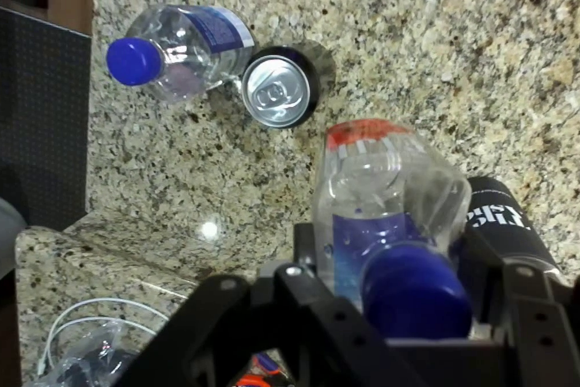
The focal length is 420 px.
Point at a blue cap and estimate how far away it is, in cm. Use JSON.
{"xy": [133, 53], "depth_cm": 27.3}
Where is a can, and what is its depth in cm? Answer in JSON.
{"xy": [289, 72], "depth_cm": 32.0}
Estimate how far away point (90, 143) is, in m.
0.517
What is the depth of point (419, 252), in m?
0.136
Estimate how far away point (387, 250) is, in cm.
14.3
